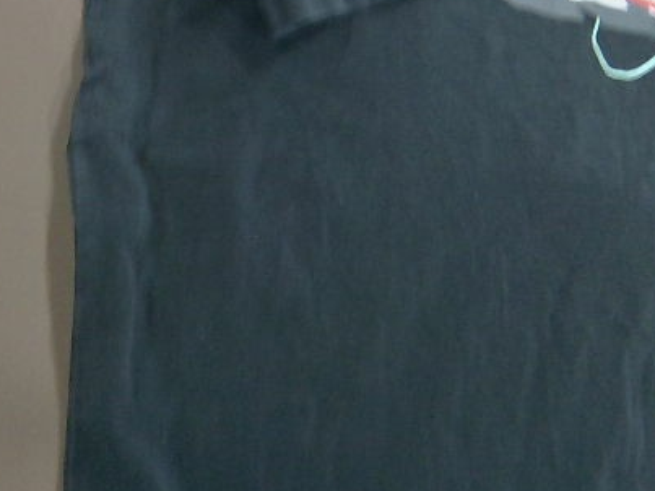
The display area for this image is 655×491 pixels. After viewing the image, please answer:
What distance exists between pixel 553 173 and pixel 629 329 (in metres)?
0.075

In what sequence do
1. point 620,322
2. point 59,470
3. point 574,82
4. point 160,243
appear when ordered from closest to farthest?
point 59,470, point 160,243, point 620,322, point 574,82

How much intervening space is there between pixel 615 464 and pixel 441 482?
0.082 meters

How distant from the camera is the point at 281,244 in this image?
0.912 ft

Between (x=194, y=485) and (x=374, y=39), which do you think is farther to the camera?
(x=374, y=39)

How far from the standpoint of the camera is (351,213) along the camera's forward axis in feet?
0.967

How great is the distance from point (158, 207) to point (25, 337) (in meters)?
0.062

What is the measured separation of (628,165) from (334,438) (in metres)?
0.199

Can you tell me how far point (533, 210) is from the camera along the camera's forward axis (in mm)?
334

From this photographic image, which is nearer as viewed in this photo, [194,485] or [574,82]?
[194,485]

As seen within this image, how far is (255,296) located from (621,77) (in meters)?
0.226

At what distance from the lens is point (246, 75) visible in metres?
0.287

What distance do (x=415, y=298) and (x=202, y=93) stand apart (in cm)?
11.3

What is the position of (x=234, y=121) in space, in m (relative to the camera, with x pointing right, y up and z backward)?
(-0.035, 0.047, -0.281)

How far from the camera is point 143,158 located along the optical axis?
0.264 m

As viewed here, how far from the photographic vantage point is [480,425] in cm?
29.8

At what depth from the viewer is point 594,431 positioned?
1.048ft

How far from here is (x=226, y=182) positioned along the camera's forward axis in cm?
27.4

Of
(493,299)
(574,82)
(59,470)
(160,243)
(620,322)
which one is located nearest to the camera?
(59,470)

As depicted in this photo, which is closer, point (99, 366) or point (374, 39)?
point (99, 366)

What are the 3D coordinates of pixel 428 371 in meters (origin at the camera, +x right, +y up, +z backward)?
(0.038, -0.048, -0.293)

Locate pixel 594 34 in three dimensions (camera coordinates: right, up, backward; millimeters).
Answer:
(131, 104, -381)

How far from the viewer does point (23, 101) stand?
255 mm
